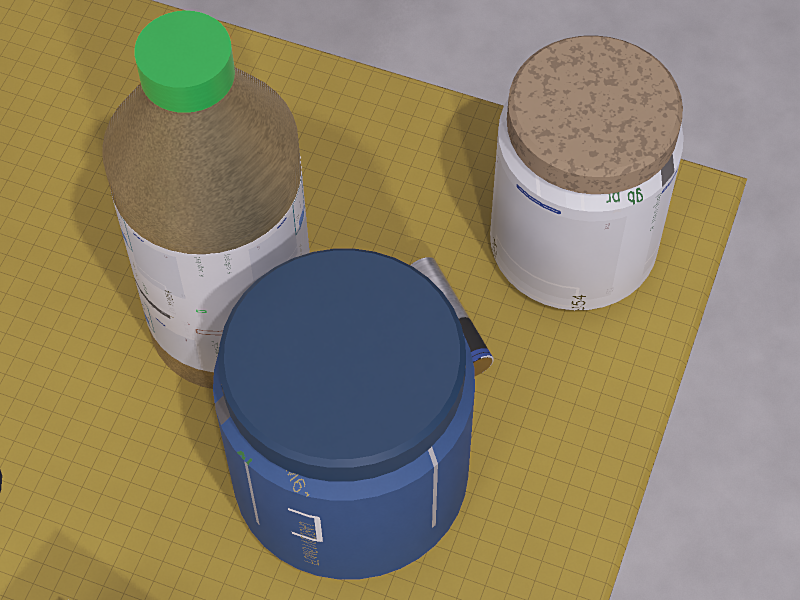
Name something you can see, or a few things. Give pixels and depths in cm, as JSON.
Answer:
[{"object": "jar", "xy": [346, 412], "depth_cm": 54.6}]

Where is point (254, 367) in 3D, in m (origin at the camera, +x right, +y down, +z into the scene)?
(-0.047, 0.022, 0.554)

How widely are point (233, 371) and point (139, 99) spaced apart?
3.65 inches

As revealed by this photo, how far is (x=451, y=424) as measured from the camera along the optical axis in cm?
56.2

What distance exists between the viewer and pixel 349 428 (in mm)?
544

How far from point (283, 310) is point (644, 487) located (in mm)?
166

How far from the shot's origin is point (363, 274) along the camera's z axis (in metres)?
0.572

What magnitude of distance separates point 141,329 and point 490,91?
3.179 ft

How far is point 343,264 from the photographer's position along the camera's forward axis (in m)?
0.574

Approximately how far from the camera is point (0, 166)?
0.713 m

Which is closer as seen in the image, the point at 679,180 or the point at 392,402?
the point at 392,402

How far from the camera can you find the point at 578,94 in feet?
1.998

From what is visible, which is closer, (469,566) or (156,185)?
(156,185)

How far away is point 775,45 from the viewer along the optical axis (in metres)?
1.628

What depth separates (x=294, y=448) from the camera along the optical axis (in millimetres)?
540

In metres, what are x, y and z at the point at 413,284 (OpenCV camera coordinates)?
(0.004, -0.005, 0.570)

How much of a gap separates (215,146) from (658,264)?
0.721ft
